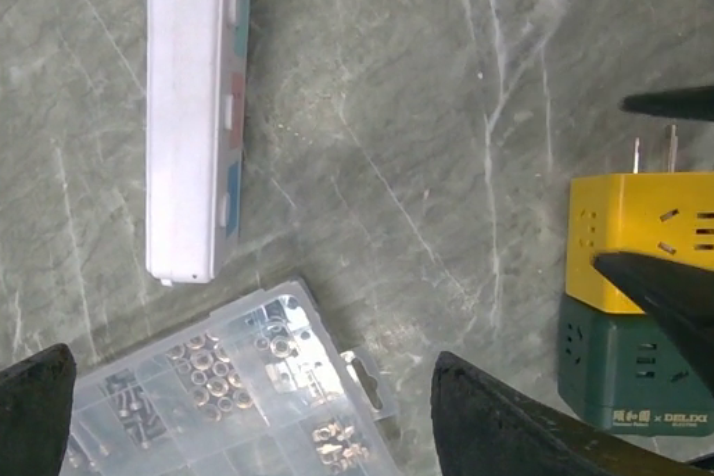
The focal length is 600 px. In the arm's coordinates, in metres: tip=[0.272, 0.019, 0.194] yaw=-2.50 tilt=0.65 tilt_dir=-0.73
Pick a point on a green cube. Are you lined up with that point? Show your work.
Green cube: pixel (631, 389)
Going straight down, the gripper lands at: (317, 236)
Offset right in the image ≈ 0.147 m
Offset up in the image ≈ -0.054 m
Image right, in the arm's axes = (cos(yaw), sin(yaw)) = (cos(-2.50), sin(-2.50)) = (-0.801, -0.598)
Image up, in the arm's axes = (-sin(yaw), cos(yaw)) = (0.598, -0.801)
Move = offset right × image right + offset up × image up = 0.147 × (-0.801, -0.598) + (-0.054) × (0.598, -0.801) = (-0.150, -0.045) m
New position = tip + move = (0.272, 0.019) + (-0.150, -0.045) = (0.122, -0.026) m
Distance to move = √((-0.150)² + (-0.045)²) = 0.157 m
Lined up (within 0.02 m)? 0.157 ≥ 0.02, so no
